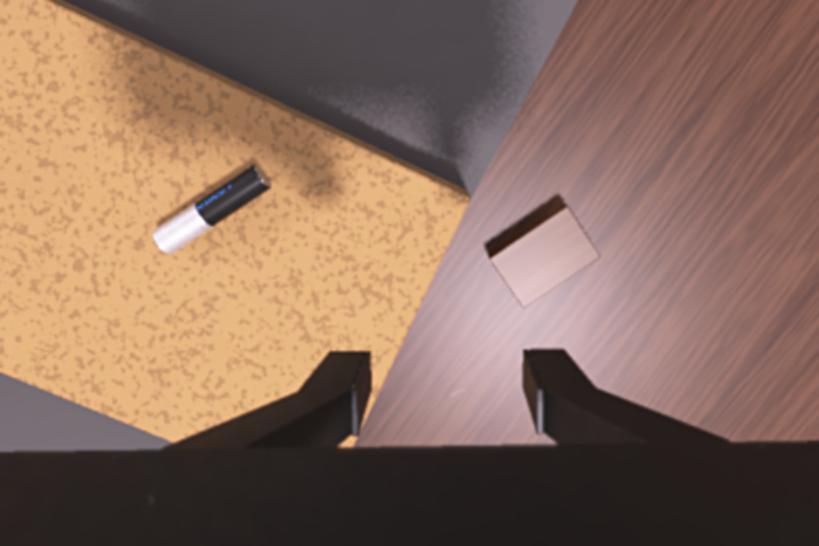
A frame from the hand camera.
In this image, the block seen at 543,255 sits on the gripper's right.
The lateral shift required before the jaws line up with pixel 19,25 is 14.8 centimetres left.
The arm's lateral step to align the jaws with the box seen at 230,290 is 8.0 centimetres left.
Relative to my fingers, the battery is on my left.
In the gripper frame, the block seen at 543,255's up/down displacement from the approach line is 0.9 centimetres up.
